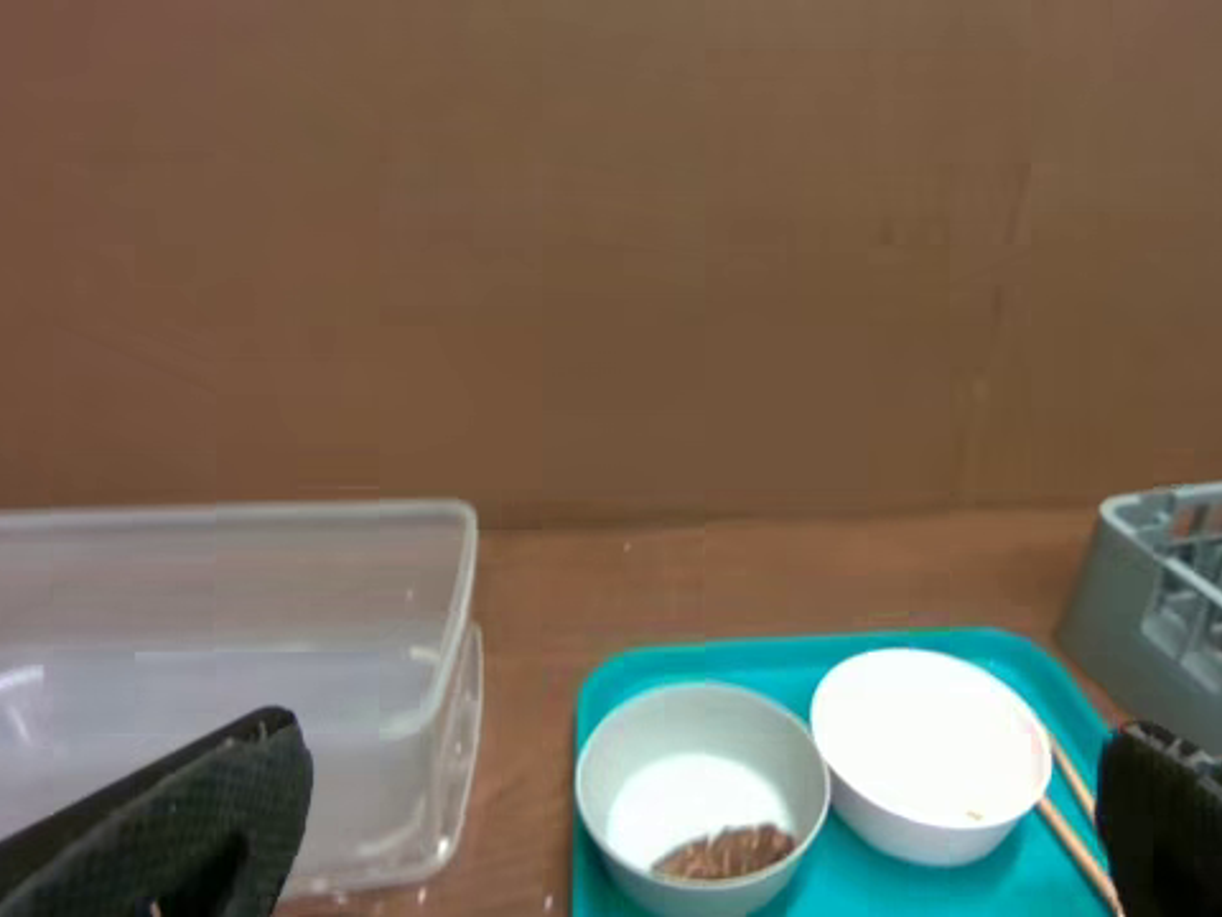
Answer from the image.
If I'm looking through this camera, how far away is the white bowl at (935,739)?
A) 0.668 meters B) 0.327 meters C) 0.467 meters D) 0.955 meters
C
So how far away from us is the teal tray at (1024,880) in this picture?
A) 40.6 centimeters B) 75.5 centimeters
A
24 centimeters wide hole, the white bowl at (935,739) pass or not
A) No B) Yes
B
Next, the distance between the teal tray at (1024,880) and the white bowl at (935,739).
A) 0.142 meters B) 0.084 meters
B
